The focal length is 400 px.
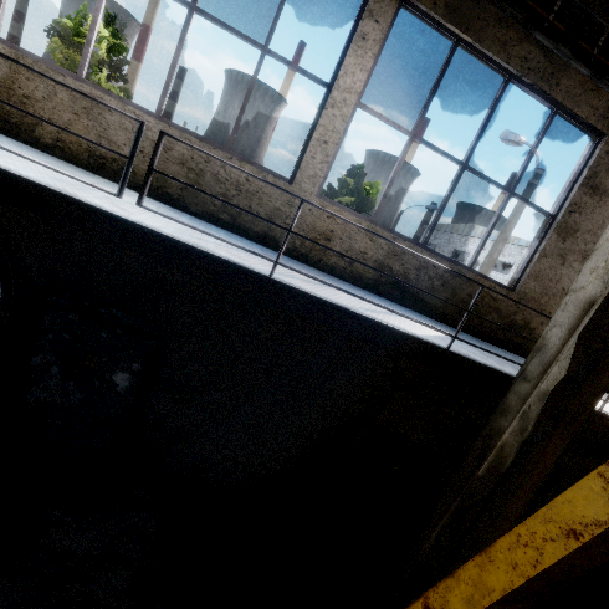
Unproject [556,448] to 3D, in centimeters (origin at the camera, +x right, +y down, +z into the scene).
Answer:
(228, 130, 357)

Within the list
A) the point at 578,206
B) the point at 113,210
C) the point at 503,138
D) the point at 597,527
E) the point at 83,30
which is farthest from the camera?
the point at 83,30

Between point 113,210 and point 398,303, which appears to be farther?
point 398,303

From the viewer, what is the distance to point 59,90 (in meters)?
4.72

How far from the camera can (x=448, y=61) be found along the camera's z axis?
555cm

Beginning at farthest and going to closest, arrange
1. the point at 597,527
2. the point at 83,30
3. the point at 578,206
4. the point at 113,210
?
the point at 83,30, the point at 578,206, the point at 113,210, the point at 597,527

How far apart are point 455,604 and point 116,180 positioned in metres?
5.58

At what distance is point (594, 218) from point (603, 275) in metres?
3.94

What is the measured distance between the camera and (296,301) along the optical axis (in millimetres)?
3443

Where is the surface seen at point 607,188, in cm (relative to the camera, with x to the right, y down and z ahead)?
(477, -182, 646)

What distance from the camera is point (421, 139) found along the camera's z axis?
5.76 meters

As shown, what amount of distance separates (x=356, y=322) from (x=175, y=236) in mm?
1696

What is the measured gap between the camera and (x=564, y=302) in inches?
145

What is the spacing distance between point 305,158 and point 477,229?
38803mm

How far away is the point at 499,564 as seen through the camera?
2674 mm

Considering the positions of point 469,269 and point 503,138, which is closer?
point 469,269

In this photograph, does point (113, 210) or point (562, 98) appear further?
point (562, 98)

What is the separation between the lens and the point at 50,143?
4.83 m

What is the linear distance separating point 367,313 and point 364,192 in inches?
753

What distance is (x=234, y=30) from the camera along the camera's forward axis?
196 inches

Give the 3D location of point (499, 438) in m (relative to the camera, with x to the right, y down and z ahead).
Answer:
(1.85, 1.27, 3.75)

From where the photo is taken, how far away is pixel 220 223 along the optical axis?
545 cm

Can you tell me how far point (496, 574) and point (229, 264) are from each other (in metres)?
2.93
